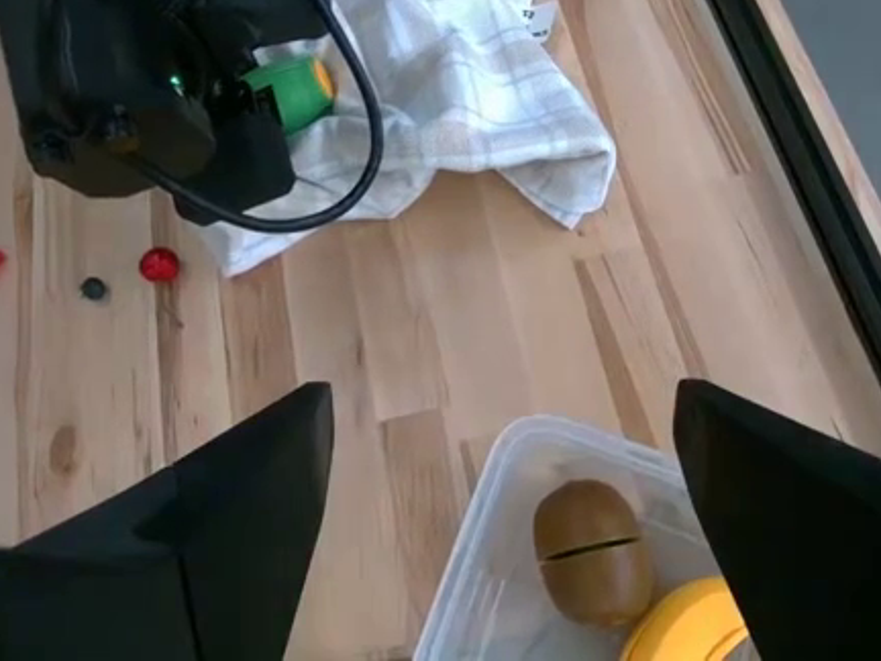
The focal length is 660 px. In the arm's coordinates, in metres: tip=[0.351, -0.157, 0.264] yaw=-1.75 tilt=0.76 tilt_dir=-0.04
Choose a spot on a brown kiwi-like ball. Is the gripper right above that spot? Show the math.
Brown kiwi-like ball: at (582, 537)
Going straight down, the gripper lands at: (531, 514)
Error right in the picture: about 0.023 m
Error up in the picture: about -0.012 m
Picture right, in the arm's axes = (cos(yaw), sin(yaw)) = (cos(-1.75), sin(-1.75)) = (-0.178, -0.984)
Picture up, in the arm's axes = (-sin(yaw), cos(yaw)) = (0.984, -0.178)
Move = error right * picture right + error up * picture up = 0.023 * (-0.178, -0.984) + (-0.012) * (0.984, -0.178) = (-0.016, -0.020) m
Target = tip + move = (0.351, -0.157) + (-0.016, -0.020) = (0.335, -0.177) m
Length of the move = sqrt((-0.016)^2 + (-0.020)^2) = 0.026 m
Lined up (within 0.02 m)? 0.026 >= 0.02, so no
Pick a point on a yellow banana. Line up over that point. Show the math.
Yellow banana: at (692, 625)
Going straight down, the gripper lands at: (531, 514)
Error right in the picture: about 0.071 m
Error up in the picture: about -0.049 m
Picture right, in the arm's axes = (cos(yaw), sin(yaw)) = (cos(-1.75), sin(-1.75)) = (-0.178, -0.984)
Picture up, in the arm's axes = (-sin(yaw), cos(yaw)) = (0.984, -0.178)
Move = error right * picture right + error up * picture up = 0.071 * (-0.178, -0.984) + (-0.049) * (0.984, -0.178) = (-0.061, -0.061) m
Target = tip + move = (0.351, -0.157) + (-0.061, -0.061) = (0.290, -0.218) m
Length of the move = sqrt((-0.061)^2 + (-0.061)^2) = 0.086 m
Lined up already (within 0.02 m)? 0.086 >= 0.02, so no
